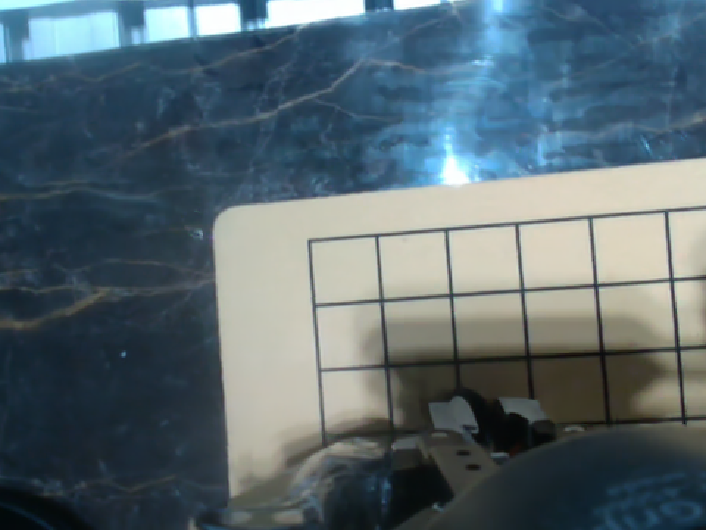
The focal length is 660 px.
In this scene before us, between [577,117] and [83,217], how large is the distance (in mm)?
175

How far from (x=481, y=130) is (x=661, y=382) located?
0.101 meters

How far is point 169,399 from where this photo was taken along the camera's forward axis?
0.774ft

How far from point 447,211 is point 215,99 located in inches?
3.58

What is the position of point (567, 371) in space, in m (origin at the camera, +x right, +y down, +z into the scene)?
(0.071, 0.035, 0.219)

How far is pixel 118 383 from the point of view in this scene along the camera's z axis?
23.8 centimetres

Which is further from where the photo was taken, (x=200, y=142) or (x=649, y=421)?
(x=200, y=142)

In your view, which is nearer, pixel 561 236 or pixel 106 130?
pixel 561 236

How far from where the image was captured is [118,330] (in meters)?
0.239

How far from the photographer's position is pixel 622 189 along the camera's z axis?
21.8 cm

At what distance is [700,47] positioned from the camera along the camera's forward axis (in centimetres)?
21.7

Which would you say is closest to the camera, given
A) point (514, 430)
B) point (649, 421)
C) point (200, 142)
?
point (514, 430)

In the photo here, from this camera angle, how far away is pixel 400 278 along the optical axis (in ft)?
0.744

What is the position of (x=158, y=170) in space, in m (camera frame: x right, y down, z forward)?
(-0.069, -0.034, 0.239)

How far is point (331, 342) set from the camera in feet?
0.752

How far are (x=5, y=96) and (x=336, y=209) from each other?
129mm

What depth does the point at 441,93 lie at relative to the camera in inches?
8.94

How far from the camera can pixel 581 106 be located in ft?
0.726

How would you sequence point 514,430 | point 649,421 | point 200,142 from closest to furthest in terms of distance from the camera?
point 514,430, point 649,421, point 200,142

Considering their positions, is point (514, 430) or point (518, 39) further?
point (518, 39)

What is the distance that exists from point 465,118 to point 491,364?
8.4 centimetres

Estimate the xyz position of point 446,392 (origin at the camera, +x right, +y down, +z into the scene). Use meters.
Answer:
(0.032, 0.043, 0.224)

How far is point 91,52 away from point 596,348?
0.670 ft
